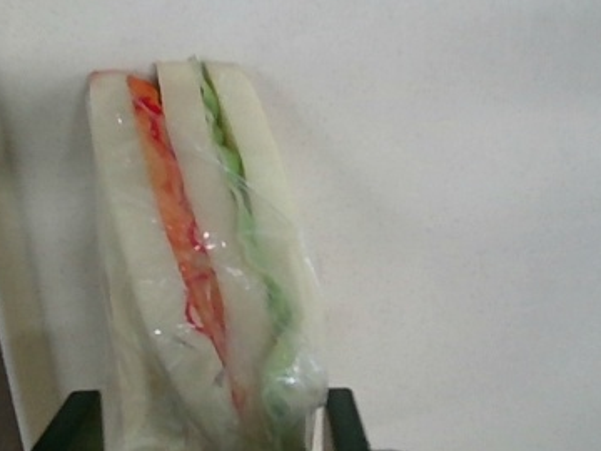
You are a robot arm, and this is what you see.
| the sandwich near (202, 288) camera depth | 15.2 centimeters |
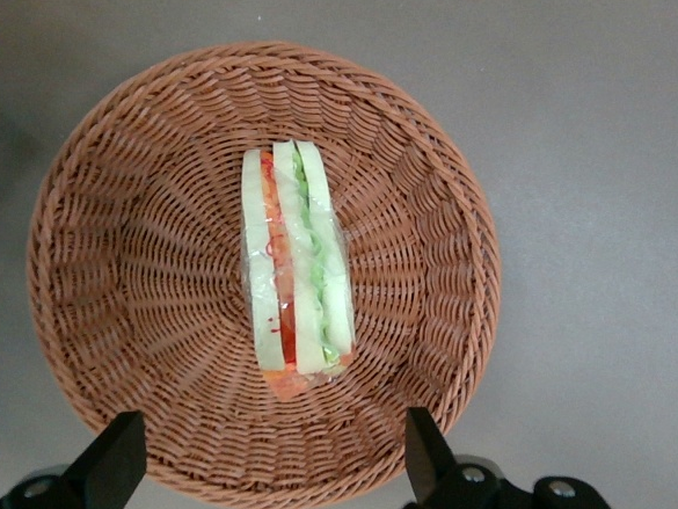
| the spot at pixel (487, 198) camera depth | 31.4 centimeters |
